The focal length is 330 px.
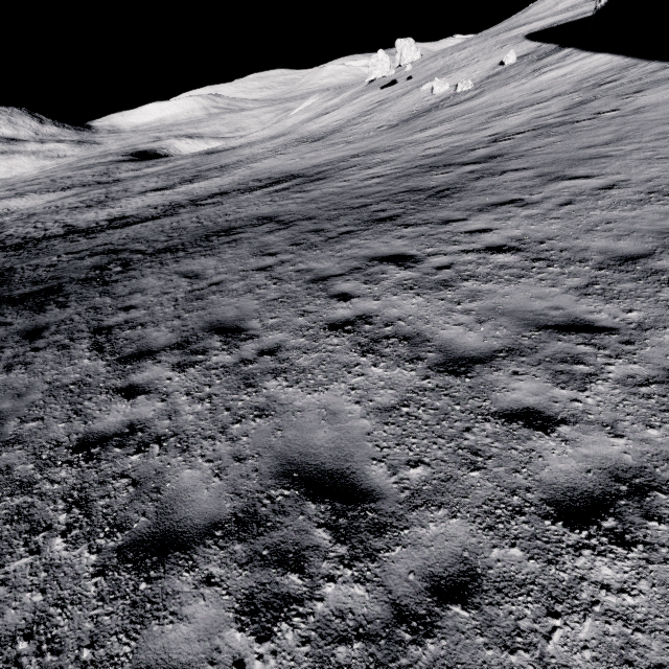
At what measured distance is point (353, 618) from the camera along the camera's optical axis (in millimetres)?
2582

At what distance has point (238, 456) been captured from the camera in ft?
13.3

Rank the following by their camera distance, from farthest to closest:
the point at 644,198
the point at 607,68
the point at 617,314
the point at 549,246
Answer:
1. the point at 607,68
2. the point at 644,198
3. the point at 549,246
4. the point at 617,314

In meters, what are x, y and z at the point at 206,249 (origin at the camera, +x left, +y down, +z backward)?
(4.65, -3.10, -12.16)

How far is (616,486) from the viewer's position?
10.00ft

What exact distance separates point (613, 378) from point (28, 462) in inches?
300

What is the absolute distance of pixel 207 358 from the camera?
19.5ft

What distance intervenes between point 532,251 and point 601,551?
5.82 meters

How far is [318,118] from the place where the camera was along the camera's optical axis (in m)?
58.4

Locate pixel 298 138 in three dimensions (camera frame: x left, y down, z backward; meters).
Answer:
(5.18, -28.14, -48.03)

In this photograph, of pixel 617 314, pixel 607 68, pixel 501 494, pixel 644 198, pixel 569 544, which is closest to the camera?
pixel 569 544

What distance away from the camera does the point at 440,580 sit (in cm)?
269

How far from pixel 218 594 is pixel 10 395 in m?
5.90

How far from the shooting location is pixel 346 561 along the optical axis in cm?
291

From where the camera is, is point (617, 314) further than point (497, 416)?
Yes

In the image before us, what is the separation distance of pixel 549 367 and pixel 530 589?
8.87 ft

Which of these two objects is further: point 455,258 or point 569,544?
point 455,258

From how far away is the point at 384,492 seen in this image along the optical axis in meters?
3.37

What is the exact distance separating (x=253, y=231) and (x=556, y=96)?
19.3 metres

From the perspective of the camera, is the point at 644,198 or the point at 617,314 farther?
the point at 644,198

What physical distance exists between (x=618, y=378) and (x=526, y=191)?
7.58 metres

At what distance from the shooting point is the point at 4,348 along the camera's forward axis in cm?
788

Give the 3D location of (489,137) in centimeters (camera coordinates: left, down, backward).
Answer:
(-769, -977, -1658)
